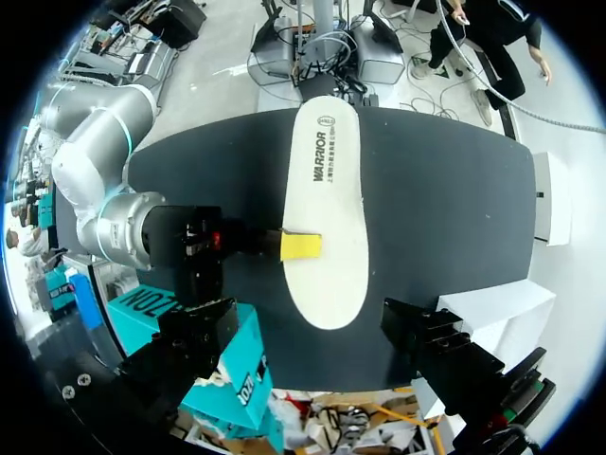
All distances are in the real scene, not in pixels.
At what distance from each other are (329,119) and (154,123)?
179.7 centimetres

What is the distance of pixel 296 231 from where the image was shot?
187 mm

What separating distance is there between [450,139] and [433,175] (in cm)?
9.7

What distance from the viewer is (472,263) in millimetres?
330

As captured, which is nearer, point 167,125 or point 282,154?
point 282,154

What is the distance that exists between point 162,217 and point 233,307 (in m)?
0.133

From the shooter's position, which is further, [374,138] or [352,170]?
[374,138]

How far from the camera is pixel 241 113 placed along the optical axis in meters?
1.041

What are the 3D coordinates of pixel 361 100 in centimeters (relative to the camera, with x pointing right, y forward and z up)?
(27.6, 85.4, 68.4)

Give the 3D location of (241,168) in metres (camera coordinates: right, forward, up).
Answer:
(-0.127, 0.355, 0.123)

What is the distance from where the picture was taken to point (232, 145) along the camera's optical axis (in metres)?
0.351

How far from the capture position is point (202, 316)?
0.072 metres

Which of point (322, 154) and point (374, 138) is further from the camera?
point (374, 138)

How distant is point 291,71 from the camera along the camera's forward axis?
785 millimetres

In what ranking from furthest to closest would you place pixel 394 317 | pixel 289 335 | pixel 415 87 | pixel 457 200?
1. pixel 415 87
2. pixel 289 335
3. pixel 457 200
4. pixel 394 317

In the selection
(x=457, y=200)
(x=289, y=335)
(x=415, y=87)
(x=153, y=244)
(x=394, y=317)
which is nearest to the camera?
(x=394, y=317)

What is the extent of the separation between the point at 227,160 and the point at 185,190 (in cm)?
12.4

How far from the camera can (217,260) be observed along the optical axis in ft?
0.578

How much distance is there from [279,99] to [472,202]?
104.4 centimetres

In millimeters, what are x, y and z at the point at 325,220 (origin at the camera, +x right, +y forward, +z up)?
(16, 186, 11)

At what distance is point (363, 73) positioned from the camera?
30.61 inches

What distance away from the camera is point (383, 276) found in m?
0.357

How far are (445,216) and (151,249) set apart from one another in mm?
465
